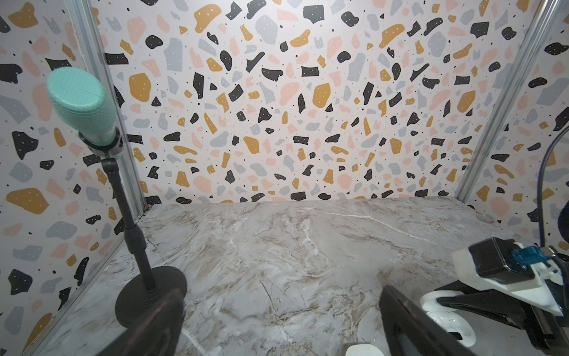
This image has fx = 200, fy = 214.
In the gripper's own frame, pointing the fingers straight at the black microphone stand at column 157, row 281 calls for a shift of 23.7cm to the left and 23.7cm down.
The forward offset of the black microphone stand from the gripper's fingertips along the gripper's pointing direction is 21.2cm.
